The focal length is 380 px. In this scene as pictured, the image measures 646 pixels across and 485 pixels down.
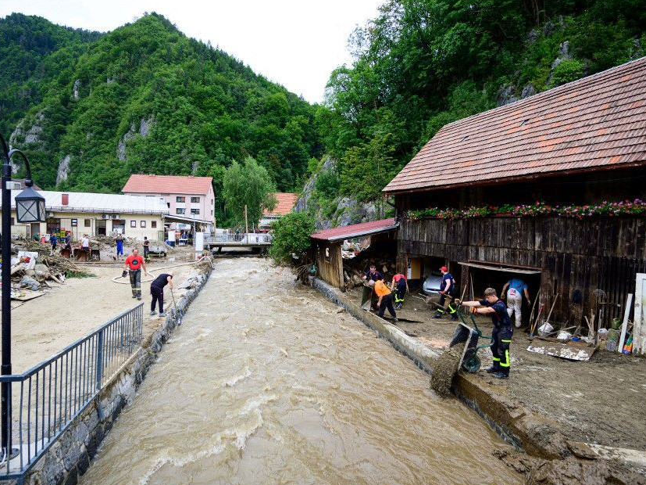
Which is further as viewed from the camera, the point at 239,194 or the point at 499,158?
the point at 239,194

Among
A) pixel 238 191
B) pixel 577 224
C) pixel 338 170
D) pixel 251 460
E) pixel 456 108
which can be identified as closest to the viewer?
pixel 251 460

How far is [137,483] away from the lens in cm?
507

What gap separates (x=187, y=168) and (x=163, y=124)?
11.6m

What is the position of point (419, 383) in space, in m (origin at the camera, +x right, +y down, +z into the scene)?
(2.12, 3.12, 8.63)

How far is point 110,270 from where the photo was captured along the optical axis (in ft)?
70.8

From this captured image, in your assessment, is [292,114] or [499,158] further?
[292,114]

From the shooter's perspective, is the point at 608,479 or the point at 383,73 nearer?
the point at 608,479

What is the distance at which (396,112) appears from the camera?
92.1ft

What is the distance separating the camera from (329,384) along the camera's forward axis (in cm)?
857

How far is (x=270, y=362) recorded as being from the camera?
31.7ft

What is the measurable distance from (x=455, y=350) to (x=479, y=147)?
8923mm

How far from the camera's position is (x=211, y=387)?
26.5ft

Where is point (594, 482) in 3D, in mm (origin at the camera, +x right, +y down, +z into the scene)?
(3257, 2886, 4815)

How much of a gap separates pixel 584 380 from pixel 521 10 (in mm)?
24015

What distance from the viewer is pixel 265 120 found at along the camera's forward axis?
7508cm

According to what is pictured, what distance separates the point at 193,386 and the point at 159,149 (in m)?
69.1

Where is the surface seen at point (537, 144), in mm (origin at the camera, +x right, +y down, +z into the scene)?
(6371, -2939, 11709)

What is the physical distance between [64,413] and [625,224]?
11415mm

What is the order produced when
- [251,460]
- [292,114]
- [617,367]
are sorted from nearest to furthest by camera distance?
[251,460] → [617,367] → [292,114]

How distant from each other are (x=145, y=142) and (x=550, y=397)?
2970 inches

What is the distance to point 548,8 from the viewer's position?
2287cm

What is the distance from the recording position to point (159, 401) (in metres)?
7.38
